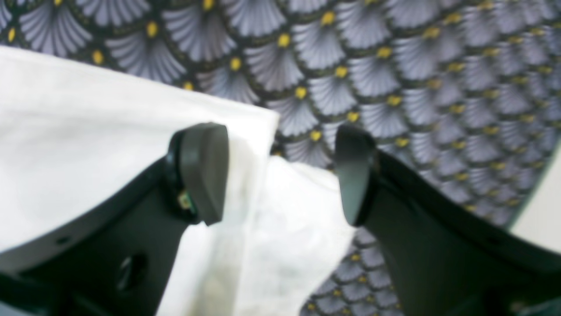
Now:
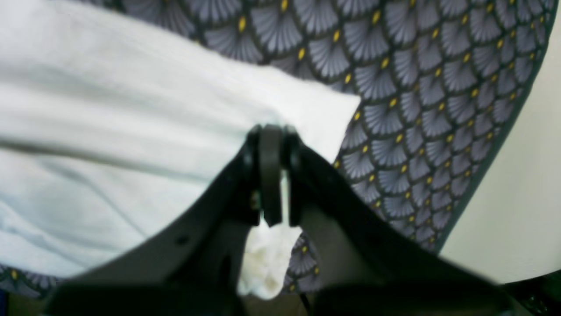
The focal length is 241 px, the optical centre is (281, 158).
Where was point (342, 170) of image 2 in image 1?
hidden
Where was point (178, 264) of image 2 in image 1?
on the gripper
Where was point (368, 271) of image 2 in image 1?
on the gripper
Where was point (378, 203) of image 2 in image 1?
hidden
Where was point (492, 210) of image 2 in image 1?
hidden
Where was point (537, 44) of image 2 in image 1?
out of view
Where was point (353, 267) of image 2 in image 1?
on the gripper
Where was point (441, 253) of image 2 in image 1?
hidden
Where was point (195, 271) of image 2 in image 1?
on the gripper
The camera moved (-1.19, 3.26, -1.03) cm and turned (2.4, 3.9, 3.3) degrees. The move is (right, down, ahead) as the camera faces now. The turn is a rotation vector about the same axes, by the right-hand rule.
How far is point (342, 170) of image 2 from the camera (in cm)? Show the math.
In image 1: hidden, so can't triangulate
Depth ≈ 18.9 cm
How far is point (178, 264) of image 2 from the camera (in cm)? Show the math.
In image 1: it moves with the camera, so can't triangulate
Depth ≈ 5.1 cm
